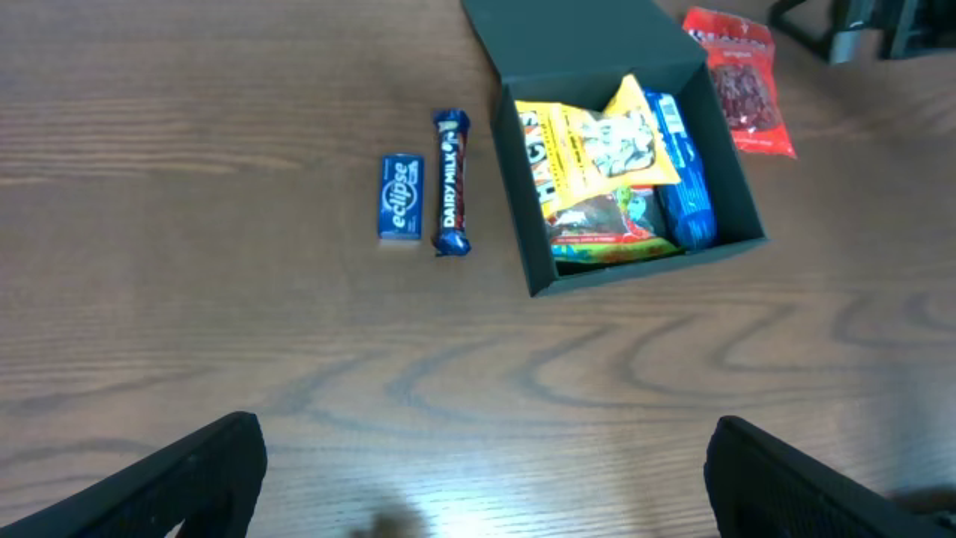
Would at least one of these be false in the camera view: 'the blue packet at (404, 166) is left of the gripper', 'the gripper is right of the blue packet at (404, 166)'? No
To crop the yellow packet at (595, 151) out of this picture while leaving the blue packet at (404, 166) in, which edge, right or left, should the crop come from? Right
